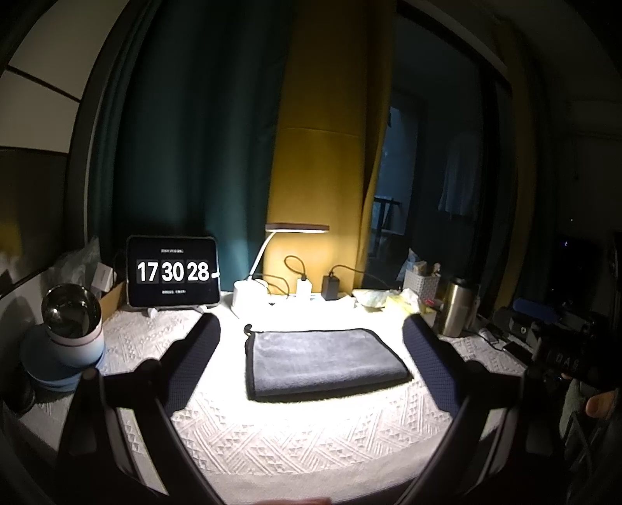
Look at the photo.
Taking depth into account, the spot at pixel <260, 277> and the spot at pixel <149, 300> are 332 mm apart.
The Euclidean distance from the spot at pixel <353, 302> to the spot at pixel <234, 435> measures 529 mm.
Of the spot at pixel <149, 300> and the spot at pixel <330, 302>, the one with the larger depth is the spot at pixel <330, 302>.
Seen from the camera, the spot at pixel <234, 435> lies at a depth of 241 mm.
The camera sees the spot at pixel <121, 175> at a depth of 476 mm.
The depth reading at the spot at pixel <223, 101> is 515 mm.
